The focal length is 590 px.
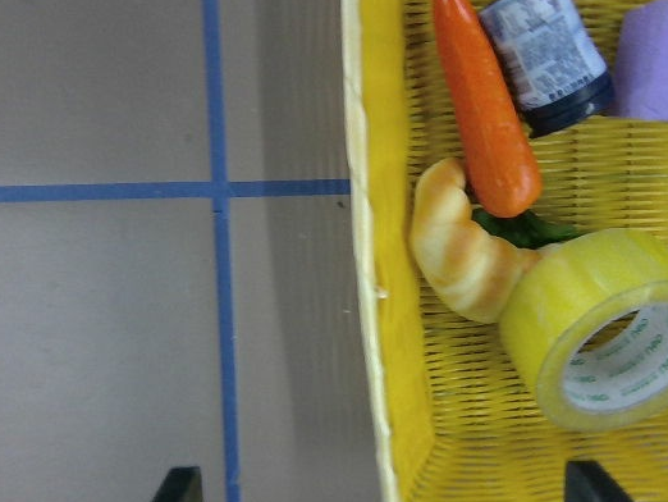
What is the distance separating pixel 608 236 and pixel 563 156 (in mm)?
66

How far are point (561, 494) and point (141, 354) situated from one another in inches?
10.94

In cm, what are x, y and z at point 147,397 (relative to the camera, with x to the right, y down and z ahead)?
(-12.7, 10.0, 40.4)

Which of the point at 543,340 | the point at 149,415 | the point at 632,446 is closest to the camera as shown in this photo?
the point at 543,340

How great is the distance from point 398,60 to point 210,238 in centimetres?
15.9

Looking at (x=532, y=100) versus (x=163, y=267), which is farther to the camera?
(x=163, y=267)

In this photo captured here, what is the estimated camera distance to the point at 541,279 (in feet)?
1.081

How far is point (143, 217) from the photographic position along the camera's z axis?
0.379m

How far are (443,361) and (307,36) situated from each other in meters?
0.222

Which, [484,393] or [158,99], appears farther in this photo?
[484,393]

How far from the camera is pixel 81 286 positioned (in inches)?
15.26

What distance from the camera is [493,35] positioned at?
32.4 cm

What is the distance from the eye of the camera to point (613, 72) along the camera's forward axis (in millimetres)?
348

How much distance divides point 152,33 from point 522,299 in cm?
26.7

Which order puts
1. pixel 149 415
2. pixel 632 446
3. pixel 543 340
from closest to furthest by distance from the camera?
pixel 543 340, pixel 632 446, pixel 149 415

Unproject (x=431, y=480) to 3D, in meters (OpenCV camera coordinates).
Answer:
(0.060, 0.140, 0.360)

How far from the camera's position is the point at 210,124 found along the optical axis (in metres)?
0.369

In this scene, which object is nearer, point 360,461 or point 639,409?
point 639,409

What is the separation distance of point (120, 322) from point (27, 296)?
6.2 centimetres

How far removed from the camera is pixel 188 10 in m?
0.355

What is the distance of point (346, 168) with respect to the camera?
0.374 meters

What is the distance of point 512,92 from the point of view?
1.096 feet

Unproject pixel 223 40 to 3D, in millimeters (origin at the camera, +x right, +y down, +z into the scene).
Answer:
(-66, -126, 359)
